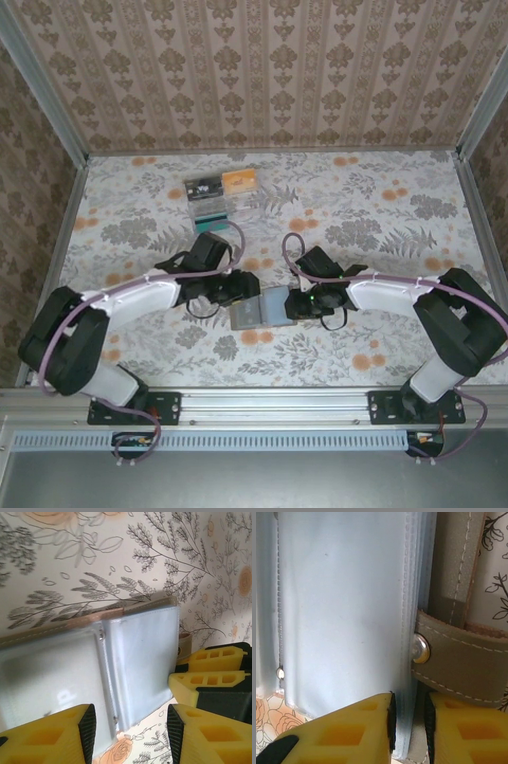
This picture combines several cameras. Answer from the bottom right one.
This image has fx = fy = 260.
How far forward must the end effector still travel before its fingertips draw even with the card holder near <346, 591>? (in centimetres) around 1.2 centimetres
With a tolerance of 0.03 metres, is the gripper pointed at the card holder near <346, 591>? no
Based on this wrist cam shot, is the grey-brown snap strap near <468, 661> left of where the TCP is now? no
